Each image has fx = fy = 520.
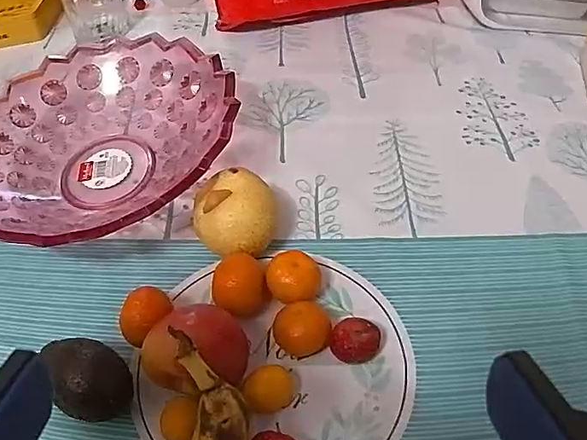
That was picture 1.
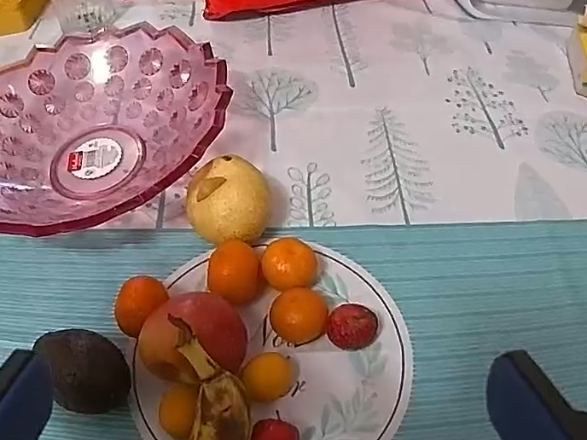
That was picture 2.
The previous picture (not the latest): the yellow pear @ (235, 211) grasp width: 3 inches
